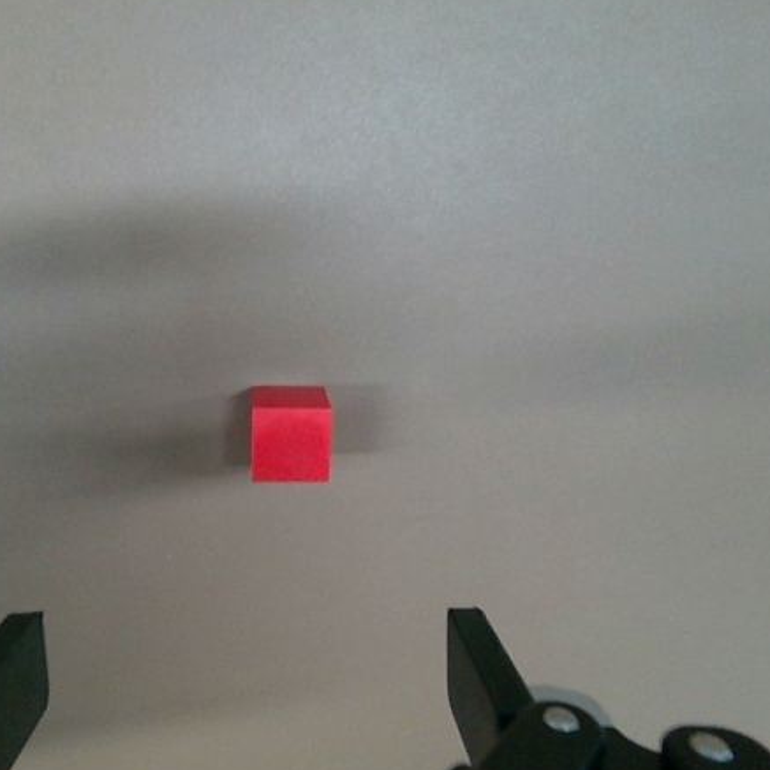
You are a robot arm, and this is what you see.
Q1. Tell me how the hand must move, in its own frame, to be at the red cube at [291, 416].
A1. 1.2 centimetres right, 2.6 centimetres up, 13.8 centimetres forward

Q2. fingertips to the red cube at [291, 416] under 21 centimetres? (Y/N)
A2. Y

